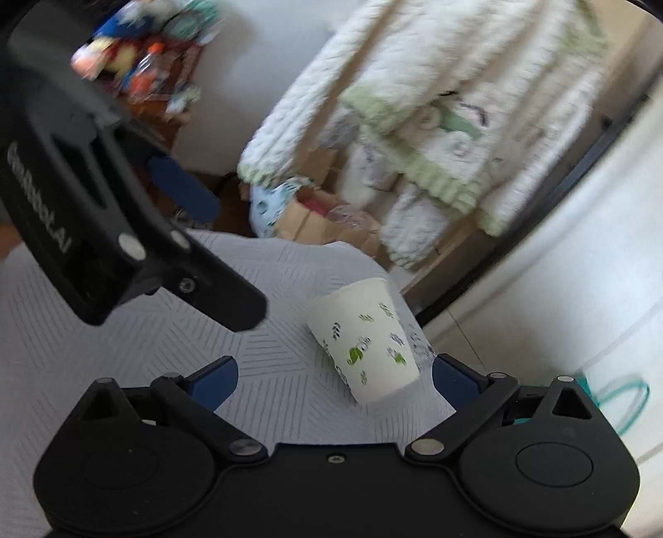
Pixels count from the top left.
Q: depth check: pixel (325, 399) beyond pixel (497, 293)? (Y/N)
A: N.
Q: Compute the depth of pixel (238, 248) in camera coordinates. (Unit: centimetres) Leave out the unit.
A: 25.2
Q: Of pixel (205, 59) and pixel (562, 384), is the latter farther from the camera? (Y/N)
A: N.
Q: Say the depth of pixel (156, 404). (Unit: centimetres) Leave out the unit.
A: 7.4
Q: In this picture, how far from the camera is pixel (547, 281), in centimetres? Leave out the unit.
A: 61.5
Q: Report the point-to-point distance between pixel (325, 399) and pixel (238, 248). (Unit: centimetres) Leave out the unit.
A: 14.2
